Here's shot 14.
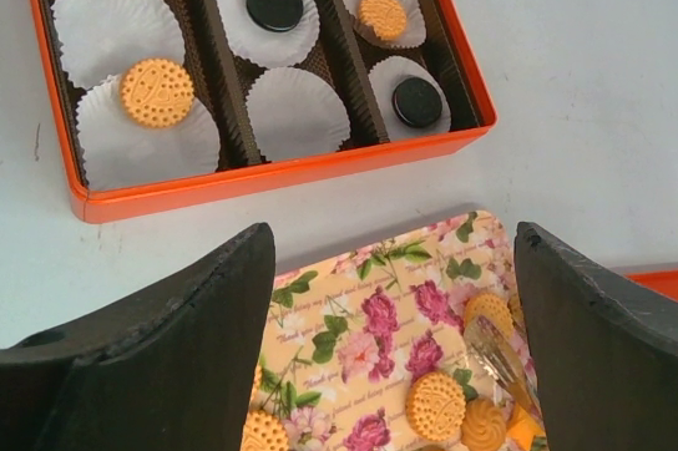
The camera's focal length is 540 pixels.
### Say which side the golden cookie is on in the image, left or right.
left

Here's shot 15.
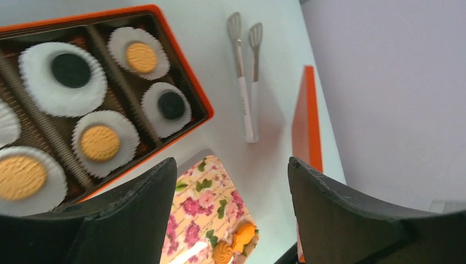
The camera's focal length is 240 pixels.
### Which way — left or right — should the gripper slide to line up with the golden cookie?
left

